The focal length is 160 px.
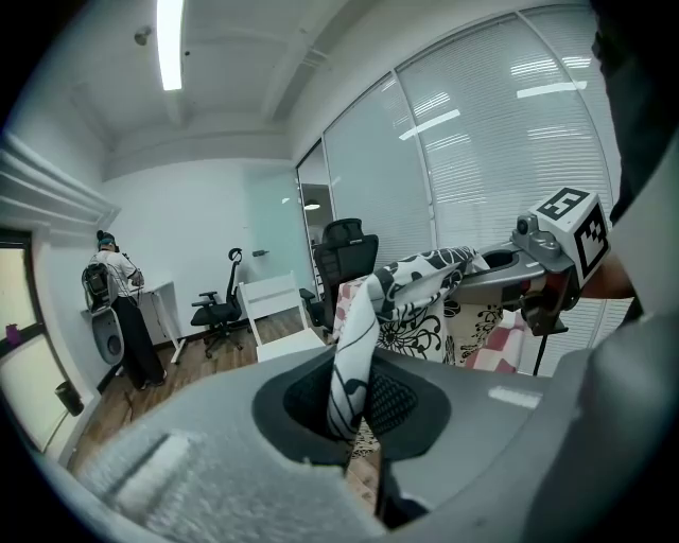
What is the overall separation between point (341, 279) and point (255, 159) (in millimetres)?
2299

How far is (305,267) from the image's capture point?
2.515 meters

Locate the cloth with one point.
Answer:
[354,351]

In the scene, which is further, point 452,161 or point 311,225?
point 311,225

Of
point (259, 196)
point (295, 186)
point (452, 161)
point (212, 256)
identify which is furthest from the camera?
point (295, 186)

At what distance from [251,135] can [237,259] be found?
77.36 inches

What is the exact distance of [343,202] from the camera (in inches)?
61.83

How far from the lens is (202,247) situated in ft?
5.549

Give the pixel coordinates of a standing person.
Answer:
(118, 307)

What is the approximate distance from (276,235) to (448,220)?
2.127m

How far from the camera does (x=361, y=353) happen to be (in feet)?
0.231

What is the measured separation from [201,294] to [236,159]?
1933 millimetres

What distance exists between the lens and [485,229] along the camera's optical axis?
670 millimetres

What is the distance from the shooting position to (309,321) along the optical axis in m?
2.064

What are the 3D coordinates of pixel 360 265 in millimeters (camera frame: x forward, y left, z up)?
(1112, -140, 22)

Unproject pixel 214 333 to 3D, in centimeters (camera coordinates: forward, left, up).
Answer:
(162.6, 158.5, -82.2)

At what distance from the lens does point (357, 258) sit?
42.12 inches

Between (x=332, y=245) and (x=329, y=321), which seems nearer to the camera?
(x=332, y=245)

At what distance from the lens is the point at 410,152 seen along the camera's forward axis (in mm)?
886

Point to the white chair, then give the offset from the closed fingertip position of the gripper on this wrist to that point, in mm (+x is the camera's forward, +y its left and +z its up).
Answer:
(277, 318), offset (2151, 959, -706)
